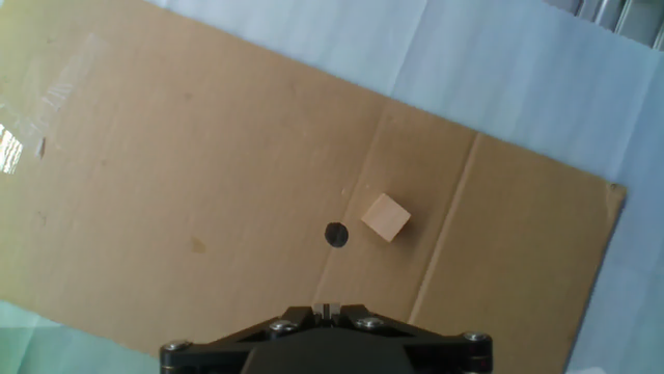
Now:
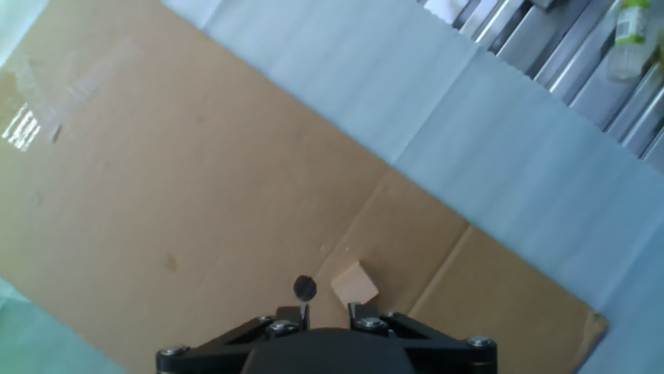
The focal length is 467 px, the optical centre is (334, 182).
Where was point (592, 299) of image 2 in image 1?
[606, 171]
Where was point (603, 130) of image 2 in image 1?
[575, 14]
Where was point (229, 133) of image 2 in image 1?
[221, 103]
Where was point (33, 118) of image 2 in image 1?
[13, 138]
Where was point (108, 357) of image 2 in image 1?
[157, 358]
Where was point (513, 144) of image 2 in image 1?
[497, 47]
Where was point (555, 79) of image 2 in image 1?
out of view
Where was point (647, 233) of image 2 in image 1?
[638, 99]
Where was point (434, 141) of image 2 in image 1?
[422, 62]
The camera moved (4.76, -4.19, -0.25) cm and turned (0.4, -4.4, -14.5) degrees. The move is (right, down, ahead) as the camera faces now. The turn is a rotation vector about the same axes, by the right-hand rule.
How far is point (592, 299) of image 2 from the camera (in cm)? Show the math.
In image 1: (606, 171)
Lens distortion: small
With the camera's turn undone = (606, 171) rotated by (-0.4, 4.4, 14.5) degrees = (649, 250)
Disparity in x = 649 - 592 = 57 px
Pixels from centre = 649 - 334 = 315 px
Depth = (focal length * move right - pixels from centre * move ahead) / disparity = (467 * 4.76 - 315 * (-0.25)) / 57 = (2222.92 - (-78.75)) / 57 = 2301.67 / 57 = 40.4 cm
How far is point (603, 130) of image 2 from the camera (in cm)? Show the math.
In image 1: (575, 14)
Lens distortion: small
With the camera's turn undone = (575, 14) rotated by (-0.4, 4.4, 14.5) degrees = (658, 83)
Disparity in x = 658 - 603 = 55 px
Pixels from centre = 658 - 334 = 324 px
Depth = (focal length * move right - pixels from centre * move ahead) / disparity = (467 * 4.76 - 324 * (-0.25)) / 55 = (2222.92 - (-81)) / 55 = 2303.92 / 55 = 41.9 cm
